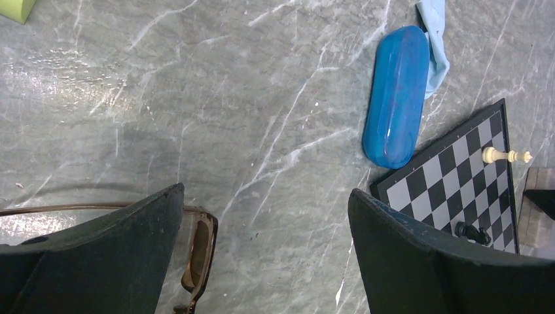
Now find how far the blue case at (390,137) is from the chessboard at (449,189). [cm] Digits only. 16.7
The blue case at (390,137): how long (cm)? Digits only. 15.7
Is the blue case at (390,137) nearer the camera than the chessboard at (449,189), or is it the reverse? blue case
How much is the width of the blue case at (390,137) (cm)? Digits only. 6.2
